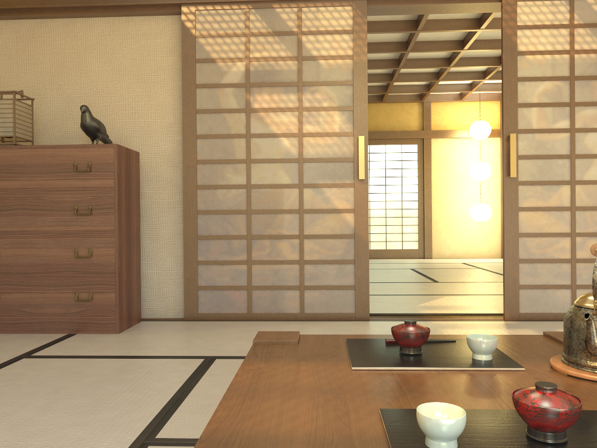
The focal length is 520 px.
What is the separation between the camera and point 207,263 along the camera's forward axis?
3.69m

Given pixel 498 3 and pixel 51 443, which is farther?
pixel 498 3

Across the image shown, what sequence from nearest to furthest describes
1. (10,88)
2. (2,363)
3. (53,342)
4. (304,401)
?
(304,401) → (2,363) → (53,342) → (10,88)

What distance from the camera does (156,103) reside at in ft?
12.5

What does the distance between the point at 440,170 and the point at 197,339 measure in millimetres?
7441

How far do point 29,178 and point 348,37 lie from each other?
2329mm

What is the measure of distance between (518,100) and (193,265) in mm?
2560

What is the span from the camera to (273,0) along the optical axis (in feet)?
12.0

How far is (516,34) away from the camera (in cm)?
358

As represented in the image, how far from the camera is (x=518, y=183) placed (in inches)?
141

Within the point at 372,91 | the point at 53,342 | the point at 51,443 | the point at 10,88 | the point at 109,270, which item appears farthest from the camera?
the point at 372,91

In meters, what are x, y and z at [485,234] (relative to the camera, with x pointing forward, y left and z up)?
(9.53, -3.46, -0.20)

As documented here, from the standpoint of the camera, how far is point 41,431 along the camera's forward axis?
1.72m

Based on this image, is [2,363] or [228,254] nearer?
[2,363]

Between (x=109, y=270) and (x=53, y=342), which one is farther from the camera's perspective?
(x=109, y=270)

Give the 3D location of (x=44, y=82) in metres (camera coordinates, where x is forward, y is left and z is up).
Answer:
(3.85, 1.89, 1.05)

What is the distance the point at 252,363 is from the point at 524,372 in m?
0.64

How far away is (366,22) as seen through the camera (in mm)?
3633

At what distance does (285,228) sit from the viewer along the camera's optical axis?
12.0 feet

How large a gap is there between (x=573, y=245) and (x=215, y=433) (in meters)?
3.40

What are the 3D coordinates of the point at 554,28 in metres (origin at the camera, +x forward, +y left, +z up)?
(3.58, -1.77, 1.35)

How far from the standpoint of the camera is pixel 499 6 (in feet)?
12.1

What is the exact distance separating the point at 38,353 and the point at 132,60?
2.17 m
